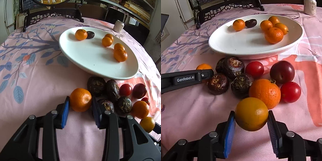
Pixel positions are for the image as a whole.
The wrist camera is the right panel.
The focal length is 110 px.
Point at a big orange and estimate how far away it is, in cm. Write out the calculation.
Location: (265, 92)
Edges: (252, 83), (280, 101)
Span in pixels = sqrt((280 - 252)^2 + (101 - 83)^2) = 33 px
Real span: about 4.2 cm
Distance from the camera = focal length * real span / span in pixels = 110 * 4.2 / 33 = 14.0 cm
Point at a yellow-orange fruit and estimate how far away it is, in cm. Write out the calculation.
Location: (252, 110)
Edges: (243, 129), (259, 99)
Span in pixels = sqrt((259 - 243)^2 + (129 - 99)^2) = 34 px
Real span: about 3.5 cm
Distance from the camera = focal length * real span / span in pixels = 110 * 3.5 / 34 = 11.3 cm
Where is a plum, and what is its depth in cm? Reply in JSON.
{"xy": [281, 71], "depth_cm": 15.8}
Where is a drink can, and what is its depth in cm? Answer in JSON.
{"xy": [310, 6], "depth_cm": 35.5}
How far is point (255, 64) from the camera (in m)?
0.187
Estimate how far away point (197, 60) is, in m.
0.274
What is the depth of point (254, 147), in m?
0.121
